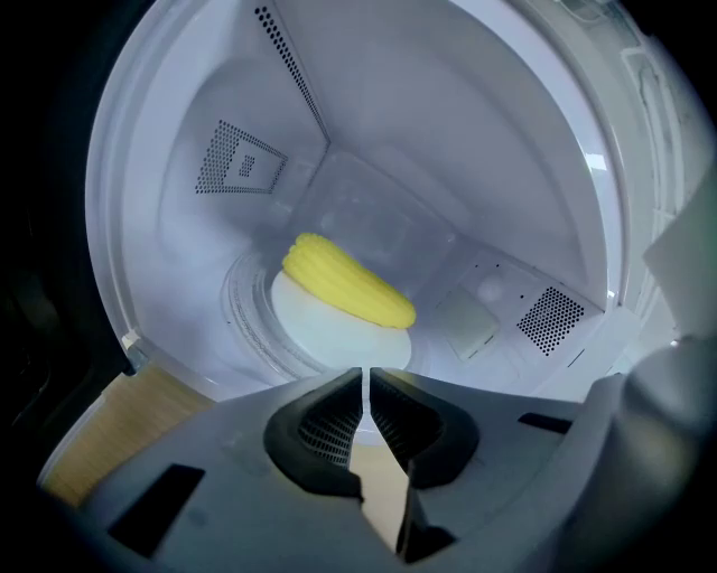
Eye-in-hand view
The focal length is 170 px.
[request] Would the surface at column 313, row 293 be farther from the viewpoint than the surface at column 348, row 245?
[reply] Nope.
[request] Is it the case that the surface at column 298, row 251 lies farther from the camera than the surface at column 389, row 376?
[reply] Yep.
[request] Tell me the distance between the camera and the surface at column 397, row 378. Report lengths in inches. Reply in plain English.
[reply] Its depth is about 3.1 inches.
